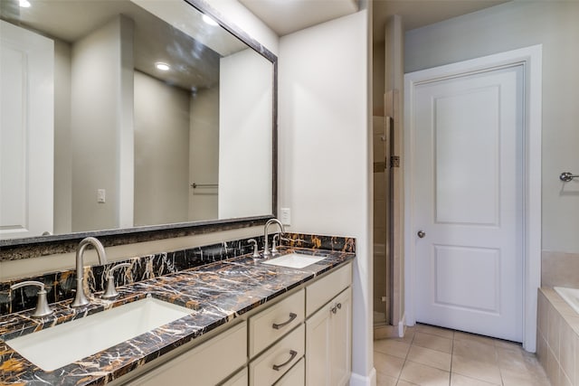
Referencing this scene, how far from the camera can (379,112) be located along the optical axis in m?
2.91

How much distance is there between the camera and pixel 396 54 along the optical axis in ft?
8.41

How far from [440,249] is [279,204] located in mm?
1603

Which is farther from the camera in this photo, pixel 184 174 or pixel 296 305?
pixel 184 174

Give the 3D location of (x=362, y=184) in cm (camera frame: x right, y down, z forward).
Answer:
(44, -5, 177)

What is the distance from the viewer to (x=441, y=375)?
196 centimetres

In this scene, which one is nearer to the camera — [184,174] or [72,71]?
[72,71]

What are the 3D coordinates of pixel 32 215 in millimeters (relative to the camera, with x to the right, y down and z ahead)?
(-821, 72, 935)

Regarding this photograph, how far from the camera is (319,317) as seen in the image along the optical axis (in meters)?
1.40

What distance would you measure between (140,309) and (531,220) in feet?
8.66

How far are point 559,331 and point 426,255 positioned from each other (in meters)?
1.04

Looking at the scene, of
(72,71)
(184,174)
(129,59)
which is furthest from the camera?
(184,174)

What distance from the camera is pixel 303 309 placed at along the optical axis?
1.27 metres

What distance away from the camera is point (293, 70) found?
204 centimetres

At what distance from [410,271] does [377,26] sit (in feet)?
7.47

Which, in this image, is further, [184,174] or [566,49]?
[566,49]

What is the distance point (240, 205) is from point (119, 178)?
0.74 metres

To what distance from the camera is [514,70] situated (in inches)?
93.2

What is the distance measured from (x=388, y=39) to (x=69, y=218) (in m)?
2.69

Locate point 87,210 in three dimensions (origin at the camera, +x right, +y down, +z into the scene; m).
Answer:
(-0.74, 0.06, 1.07)

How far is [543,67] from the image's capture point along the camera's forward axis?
2203 millimetres

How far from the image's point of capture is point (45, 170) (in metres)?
0.99

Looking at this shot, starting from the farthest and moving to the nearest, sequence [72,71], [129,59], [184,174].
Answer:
1. [184,174]
2. [129,59]
3. [72,71]
